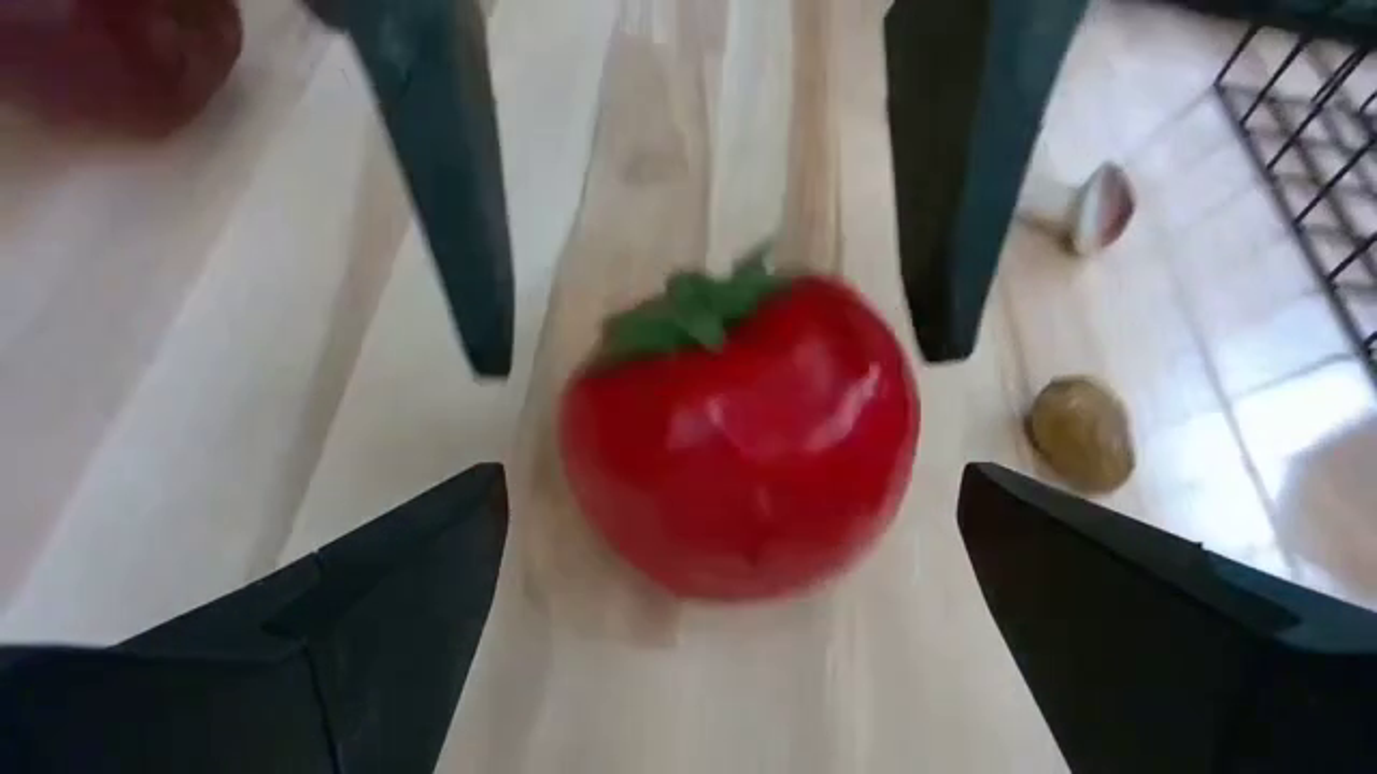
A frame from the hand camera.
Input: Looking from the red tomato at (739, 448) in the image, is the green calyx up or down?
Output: Up
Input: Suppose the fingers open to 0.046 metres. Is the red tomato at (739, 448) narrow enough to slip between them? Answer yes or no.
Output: No
